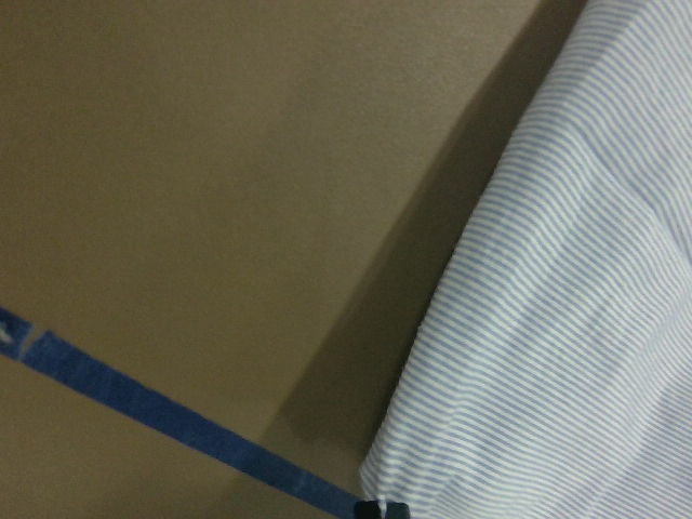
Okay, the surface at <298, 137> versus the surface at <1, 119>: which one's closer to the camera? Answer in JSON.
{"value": "surface at <1, 119>"}
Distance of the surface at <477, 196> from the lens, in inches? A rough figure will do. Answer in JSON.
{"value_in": 7}
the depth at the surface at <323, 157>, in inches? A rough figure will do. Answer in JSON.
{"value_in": 6}
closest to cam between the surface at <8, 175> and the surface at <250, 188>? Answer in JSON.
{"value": "surface at <8, 175>"}
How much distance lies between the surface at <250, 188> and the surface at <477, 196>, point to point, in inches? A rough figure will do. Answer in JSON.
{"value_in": 3}
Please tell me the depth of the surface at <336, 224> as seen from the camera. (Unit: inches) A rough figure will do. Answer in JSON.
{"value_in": 6}
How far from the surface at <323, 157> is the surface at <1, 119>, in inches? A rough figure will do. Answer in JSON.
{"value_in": 3}
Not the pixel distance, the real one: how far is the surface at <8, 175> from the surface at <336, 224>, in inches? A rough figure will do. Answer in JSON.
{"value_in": 3}
